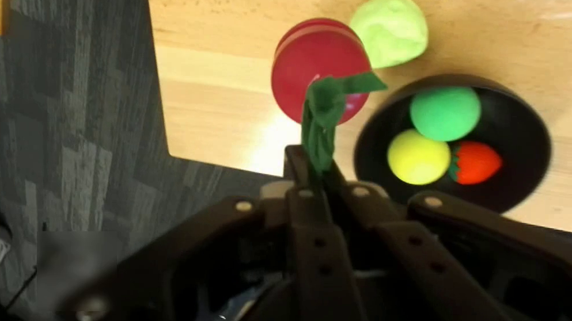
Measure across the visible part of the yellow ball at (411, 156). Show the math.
Physical span ≈ 5.9 cm
Edges: (388, 147), (446, 171)
Span in the image = √((446 − 388)² + (171 − 147)²) = 63 px
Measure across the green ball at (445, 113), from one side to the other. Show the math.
Physical span ≈ 5.0 cm
Edges: (445, 87), (445, 141)
Span in the image = 141 − 87 = 54 px
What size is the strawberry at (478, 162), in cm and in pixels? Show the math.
Physical span ≈ 4.2 cm
Edges: (478, 142), (479, 183)
Span in the image = √((479 − 478)² + (183 − 142)²) = 41 px
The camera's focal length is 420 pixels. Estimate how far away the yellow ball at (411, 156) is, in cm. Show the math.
Distance = focal length × physical span / span in the image = 420 × 5.9 / 63 = 39.3 cm
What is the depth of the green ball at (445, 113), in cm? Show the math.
Distance = focal length × physical span / span in the image = 420 × 5.0 / 54 = 38.9 cm
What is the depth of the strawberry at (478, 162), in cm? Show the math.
Distance = focal length × physical span / span in the image = 420 × 4.2 / 41 = 43.0 cm
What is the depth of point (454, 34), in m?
0.386
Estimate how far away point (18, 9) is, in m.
1.459
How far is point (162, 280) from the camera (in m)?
0.088
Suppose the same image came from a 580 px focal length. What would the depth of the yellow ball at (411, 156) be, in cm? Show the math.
Distance = focal length × physical span / span in the image = 580 × 5.9 / 63 = 54.3 cm
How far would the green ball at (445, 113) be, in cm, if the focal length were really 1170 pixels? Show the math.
Distance = focal length × physical span / span in the image = 1170 × 5.0 / 54 = 108.3 cm
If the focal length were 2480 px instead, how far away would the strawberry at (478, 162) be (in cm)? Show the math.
Distance = focal length × physical span / span in the image = 2480 × 4.2 / 41 = 254.0 cm
